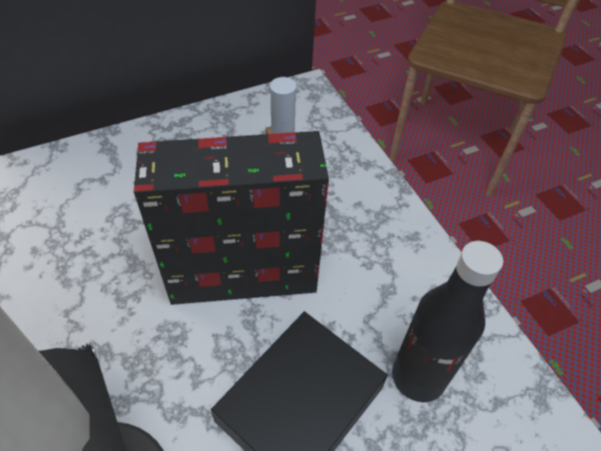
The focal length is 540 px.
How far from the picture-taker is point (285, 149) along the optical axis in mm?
509

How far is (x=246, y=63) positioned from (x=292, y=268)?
0.451 m

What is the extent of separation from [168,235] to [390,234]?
0.308 meters

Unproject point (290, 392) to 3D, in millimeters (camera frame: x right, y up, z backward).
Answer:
(-10, -166, -534)

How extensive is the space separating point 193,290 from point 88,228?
19.3 centimetres

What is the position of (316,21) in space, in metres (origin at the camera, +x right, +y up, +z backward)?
(0.077, 1.020, -2.686)

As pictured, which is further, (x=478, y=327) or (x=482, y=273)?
(x=478, y=327)

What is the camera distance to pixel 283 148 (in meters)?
0.510

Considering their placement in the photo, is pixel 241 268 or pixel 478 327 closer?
pixel 478 327

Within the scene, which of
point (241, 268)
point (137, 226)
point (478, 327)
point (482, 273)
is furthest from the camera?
point (137, 226)

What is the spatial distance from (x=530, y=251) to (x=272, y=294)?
4.825 feet

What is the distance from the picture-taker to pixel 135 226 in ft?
2.312

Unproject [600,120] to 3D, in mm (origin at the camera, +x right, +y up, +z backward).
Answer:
(1250, 438, -2286)

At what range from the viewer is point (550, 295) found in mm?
1761

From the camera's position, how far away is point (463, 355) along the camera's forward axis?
1.595ft

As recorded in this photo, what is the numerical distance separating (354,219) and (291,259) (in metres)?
0.166

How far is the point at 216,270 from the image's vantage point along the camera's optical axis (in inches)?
23.14

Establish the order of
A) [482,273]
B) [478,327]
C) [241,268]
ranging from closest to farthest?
[482,273], [478,327], [241,268]

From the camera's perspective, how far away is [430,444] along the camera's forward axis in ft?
1.804

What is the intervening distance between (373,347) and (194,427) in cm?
21.3

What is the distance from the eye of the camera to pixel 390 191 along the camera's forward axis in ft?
2.481

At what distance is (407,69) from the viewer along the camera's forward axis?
97.05 inches
